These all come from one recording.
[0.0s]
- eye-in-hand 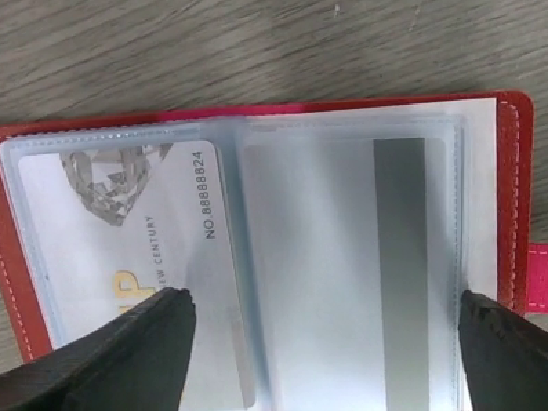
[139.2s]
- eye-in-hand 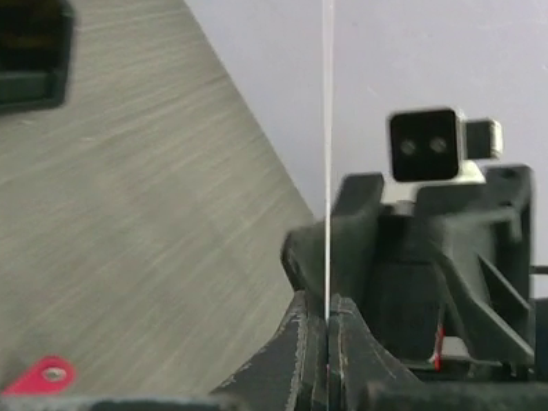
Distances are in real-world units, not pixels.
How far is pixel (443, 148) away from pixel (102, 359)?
roughly 26.3 centimetres
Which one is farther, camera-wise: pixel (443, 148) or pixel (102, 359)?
pixel (102, 359)
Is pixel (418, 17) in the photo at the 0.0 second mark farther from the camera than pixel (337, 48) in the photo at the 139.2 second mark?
no
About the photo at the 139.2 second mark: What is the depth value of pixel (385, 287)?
roughly 24.8 centimetres
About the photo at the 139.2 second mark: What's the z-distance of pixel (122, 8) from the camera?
roughly 54.2 centimetres
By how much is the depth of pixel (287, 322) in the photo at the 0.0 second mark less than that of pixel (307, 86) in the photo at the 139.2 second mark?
49.2 centimetres
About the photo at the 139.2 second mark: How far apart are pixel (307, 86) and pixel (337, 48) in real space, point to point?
roughly 5.7 centimetres
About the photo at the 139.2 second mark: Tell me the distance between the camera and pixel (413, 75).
roughly 59.7 centimetres
